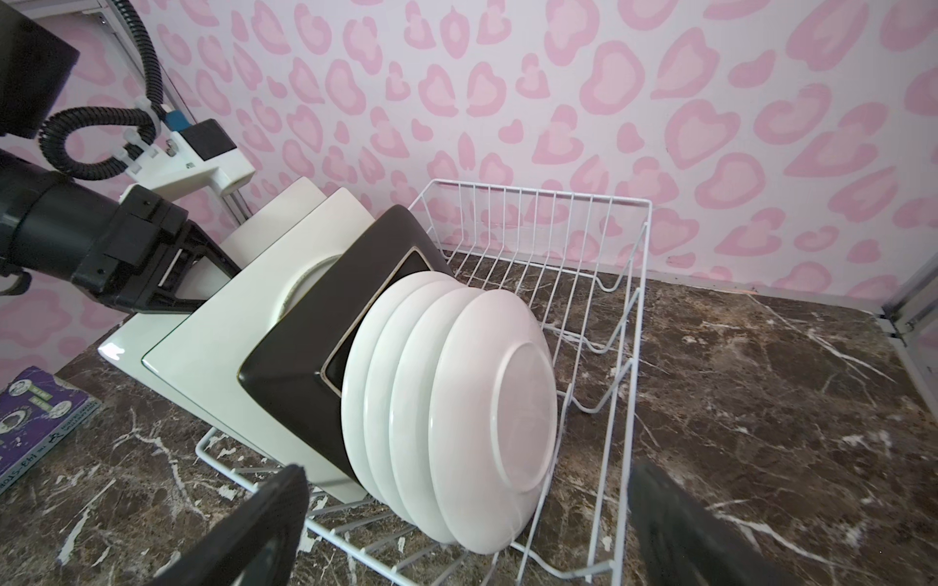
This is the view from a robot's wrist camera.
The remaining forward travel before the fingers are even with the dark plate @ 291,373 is 11.1 cm.
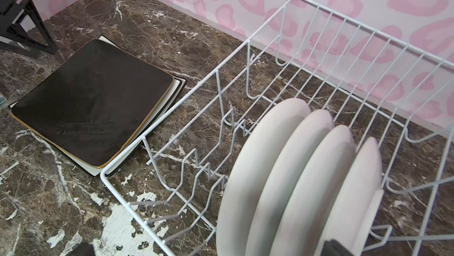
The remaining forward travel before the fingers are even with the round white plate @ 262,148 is 10.3 cm.
